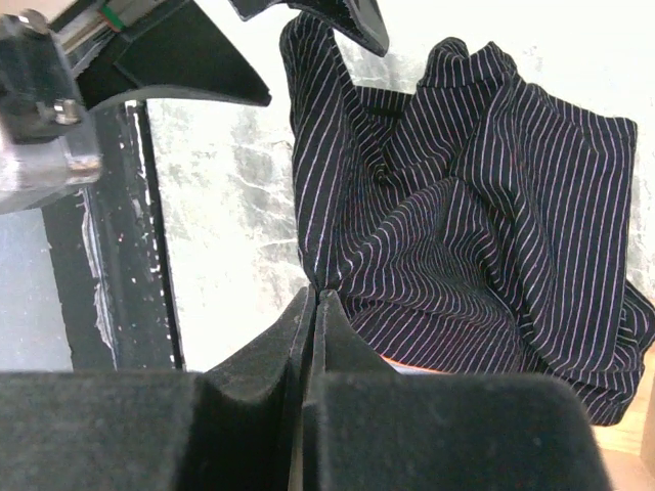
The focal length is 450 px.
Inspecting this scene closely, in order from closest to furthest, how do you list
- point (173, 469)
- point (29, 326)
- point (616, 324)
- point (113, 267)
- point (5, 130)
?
1. point (173, 469)
2. point (5, 130)
3. point (616, 324)
4. point (113, 267)
5. point (29, 326)

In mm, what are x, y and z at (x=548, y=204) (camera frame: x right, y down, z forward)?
(132, -25, 262)

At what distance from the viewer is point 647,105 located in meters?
0.272

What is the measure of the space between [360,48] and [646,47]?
0.180m

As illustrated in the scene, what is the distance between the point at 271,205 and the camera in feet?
1.159

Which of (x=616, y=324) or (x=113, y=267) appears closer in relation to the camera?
(x=616, y=324)

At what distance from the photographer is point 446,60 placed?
0.869ft

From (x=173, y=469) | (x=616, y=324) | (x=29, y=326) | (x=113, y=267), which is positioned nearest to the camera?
(x=173, y=469)

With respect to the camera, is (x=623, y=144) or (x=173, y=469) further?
(x=623, y=144)

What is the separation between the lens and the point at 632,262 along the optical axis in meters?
0.289

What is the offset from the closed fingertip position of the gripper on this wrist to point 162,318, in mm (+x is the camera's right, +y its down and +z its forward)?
(-145, 48, 250)

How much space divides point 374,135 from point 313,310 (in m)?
0.186

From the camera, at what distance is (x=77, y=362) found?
43.1 cm

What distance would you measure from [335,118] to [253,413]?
186mm

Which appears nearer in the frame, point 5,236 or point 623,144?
point 623,144

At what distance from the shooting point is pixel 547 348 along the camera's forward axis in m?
0.254

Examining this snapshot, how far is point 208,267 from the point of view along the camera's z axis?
379mm

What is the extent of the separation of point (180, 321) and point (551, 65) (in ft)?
1.147

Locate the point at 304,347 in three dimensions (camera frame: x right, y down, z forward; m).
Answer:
(-0.005, 0.021, 0.093)

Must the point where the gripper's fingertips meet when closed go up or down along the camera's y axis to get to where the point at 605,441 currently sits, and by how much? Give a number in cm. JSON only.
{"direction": "down", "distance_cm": 12.1}

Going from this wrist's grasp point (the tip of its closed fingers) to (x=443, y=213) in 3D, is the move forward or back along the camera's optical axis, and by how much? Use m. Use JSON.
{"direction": "forward", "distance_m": 0.099}

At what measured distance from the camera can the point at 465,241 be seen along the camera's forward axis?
9.96 inches

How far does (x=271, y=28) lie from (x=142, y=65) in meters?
0.170

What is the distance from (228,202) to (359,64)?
0.147m

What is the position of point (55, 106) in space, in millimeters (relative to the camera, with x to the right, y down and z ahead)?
(-64, -33, 104)

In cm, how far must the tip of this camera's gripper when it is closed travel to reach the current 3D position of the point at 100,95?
11.5

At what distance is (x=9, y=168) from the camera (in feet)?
0.313
